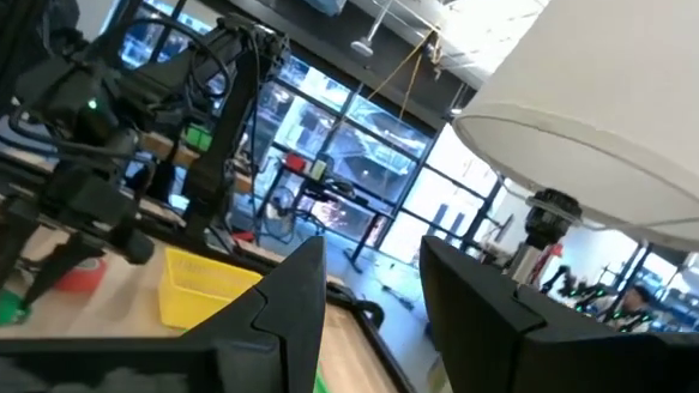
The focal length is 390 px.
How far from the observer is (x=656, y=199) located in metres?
0.346

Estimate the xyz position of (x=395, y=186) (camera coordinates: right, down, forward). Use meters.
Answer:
(0.565, -0.130, 4.918)

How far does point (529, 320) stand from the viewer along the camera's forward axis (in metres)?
0.066

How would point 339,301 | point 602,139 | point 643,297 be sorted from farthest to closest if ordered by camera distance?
point 643,297
point 339,301
point 602,139

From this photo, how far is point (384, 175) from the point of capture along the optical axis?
191.71 inches

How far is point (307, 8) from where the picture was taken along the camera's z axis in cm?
439.9

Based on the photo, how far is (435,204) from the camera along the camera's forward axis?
5001mm

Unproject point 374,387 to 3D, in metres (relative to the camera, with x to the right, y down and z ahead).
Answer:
(0.037, 0.282, 0.581)

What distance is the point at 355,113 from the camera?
184.52 inches

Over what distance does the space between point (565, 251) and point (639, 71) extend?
4.188 m

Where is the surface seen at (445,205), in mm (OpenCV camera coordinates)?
(1221, 112, 5029)

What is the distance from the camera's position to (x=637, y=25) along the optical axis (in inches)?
11.57

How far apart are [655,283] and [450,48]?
3144mm

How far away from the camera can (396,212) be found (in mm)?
4902

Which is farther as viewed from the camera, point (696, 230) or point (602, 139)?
point (696, 230)

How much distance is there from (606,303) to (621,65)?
3824mm

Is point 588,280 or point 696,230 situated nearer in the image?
point 696,230

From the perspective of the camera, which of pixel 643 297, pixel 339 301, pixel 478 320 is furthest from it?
pixel 643 297

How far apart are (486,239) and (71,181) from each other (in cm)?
476.5

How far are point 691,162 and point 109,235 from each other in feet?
1.659

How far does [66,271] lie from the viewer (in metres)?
0.379

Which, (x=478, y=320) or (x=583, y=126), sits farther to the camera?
(x=583, y=126)

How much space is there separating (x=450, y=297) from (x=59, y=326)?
0.436 m
